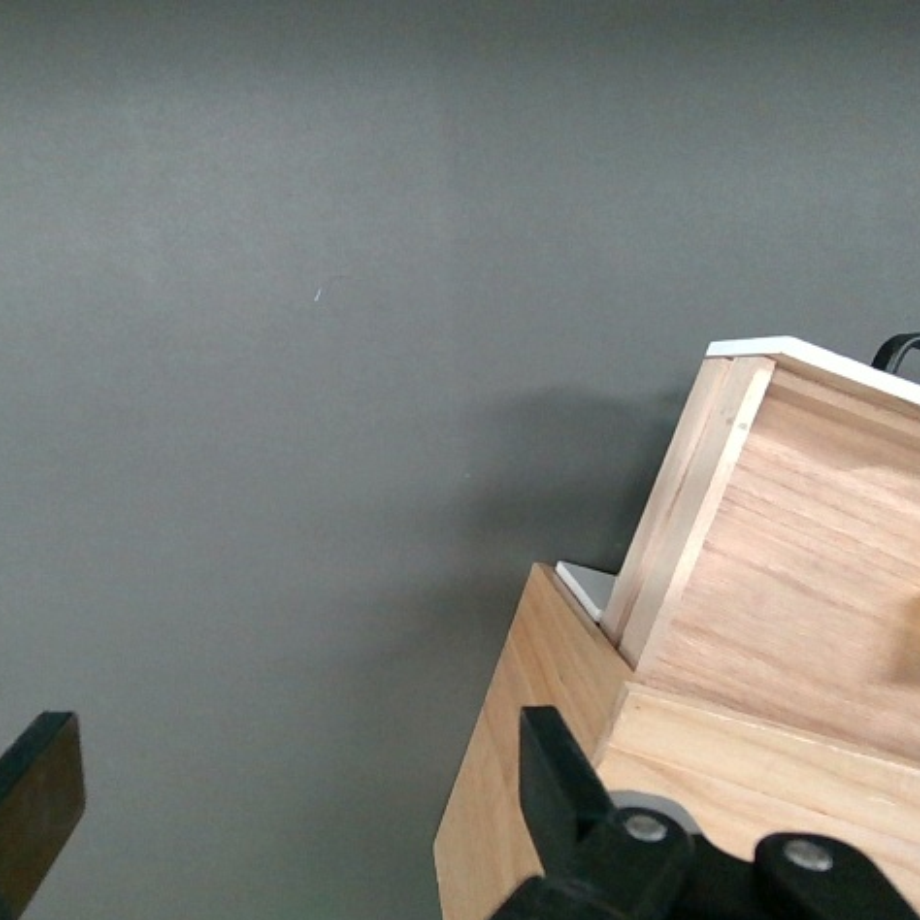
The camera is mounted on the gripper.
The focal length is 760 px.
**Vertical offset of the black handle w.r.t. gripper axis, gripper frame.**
Up by 0.11 m.

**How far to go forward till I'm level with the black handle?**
Around 0.24 m.

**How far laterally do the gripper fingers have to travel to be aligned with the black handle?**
Right by 0.30 m.

